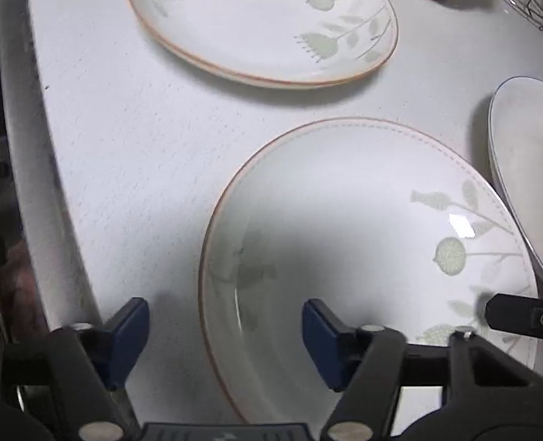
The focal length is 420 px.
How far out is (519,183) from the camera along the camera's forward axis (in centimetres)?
26.9

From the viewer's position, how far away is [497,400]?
6.6cm

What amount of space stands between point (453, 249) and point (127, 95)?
0.677 ft

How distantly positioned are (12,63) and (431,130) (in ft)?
0.92

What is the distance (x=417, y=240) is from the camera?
230 millimetres

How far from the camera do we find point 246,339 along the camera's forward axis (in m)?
0.18

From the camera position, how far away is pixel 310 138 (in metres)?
0.20

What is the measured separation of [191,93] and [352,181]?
10.5cm

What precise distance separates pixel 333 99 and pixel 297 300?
13.4 cm

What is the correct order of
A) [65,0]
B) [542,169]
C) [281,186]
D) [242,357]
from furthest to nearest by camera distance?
[542,169]
[65,0]
[281,186]
[242,357]

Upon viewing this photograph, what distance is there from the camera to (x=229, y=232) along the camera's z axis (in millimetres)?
181

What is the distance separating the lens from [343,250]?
0.715 feet

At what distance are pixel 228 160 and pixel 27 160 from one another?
109 mm

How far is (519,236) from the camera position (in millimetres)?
212

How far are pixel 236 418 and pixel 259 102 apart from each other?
0.572 ft

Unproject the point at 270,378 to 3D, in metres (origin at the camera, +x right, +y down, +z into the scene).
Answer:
(0.001, 0.070, 0.179)

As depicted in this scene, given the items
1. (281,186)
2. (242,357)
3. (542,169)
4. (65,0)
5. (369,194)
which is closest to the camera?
(242,357)

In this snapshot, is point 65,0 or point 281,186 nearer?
point 281,186

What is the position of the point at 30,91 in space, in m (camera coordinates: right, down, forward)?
(-0.140, -0.076, 0.212)

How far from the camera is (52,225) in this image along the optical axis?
18.8cm

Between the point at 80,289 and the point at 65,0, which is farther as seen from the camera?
the point at 65,0

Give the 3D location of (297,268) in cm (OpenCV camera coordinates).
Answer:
(1.3, 2.3, 20.4)

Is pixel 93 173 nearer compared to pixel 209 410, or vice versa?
pixel 209 410
